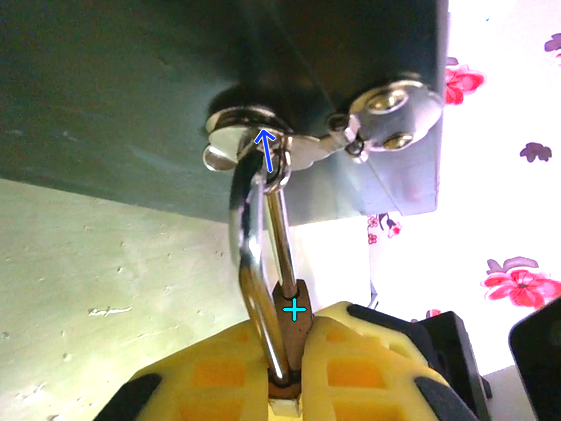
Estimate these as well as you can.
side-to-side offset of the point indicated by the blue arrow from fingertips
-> left: 0.004m
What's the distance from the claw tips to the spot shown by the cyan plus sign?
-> 0.010m
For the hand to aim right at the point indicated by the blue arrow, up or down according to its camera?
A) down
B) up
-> B
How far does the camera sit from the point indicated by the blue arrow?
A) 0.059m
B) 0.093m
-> A
